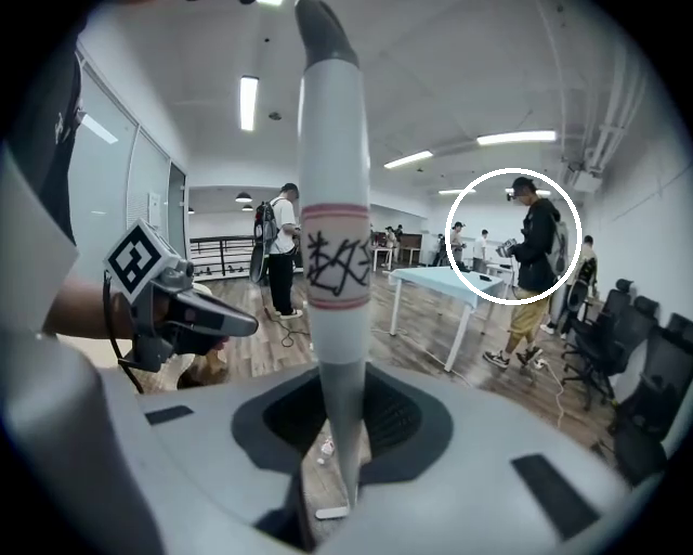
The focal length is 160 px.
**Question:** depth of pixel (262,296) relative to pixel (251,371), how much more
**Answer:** 4.8ft.

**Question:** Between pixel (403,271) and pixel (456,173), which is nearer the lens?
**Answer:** Pixel (403,271).

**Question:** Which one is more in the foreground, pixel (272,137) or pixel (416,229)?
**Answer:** Pixel (272,137).

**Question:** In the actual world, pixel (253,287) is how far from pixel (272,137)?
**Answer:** 11.1ft.

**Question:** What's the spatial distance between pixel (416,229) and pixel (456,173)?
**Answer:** 8.6ft.

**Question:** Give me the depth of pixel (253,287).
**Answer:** 9.7ft.

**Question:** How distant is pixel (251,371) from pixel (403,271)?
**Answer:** 5.3ft.

